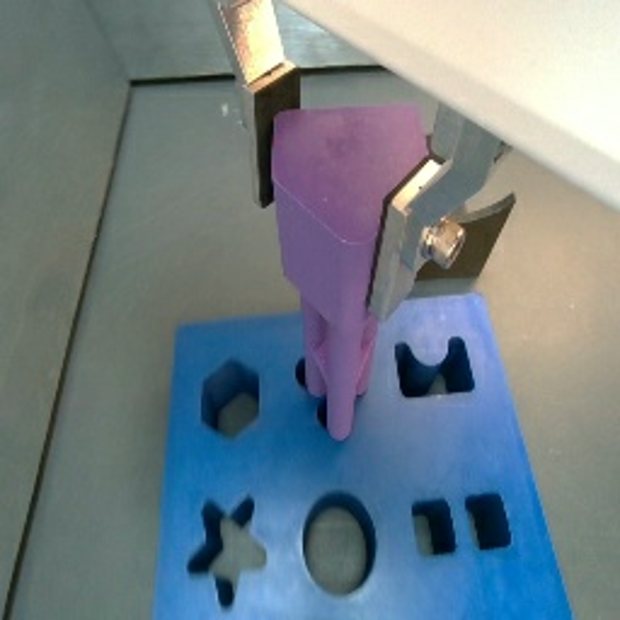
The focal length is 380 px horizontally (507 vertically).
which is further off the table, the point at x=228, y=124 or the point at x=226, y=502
The point at x=226, y=502.
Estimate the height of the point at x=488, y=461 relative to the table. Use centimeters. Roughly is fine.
Roughly 5 centimetres.
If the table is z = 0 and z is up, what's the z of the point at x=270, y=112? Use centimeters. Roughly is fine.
Roughly 19 centimetres.
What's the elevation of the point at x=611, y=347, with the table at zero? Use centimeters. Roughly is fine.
Roughly 0 centimetres.
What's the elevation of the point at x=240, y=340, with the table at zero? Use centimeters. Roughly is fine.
Roughly 5 centimetres.
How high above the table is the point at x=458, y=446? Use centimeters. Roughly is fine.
Roughly 5 centimetres.
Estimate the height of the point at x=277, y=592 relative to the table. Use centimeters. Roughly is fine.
Roughly 5 centimetres.
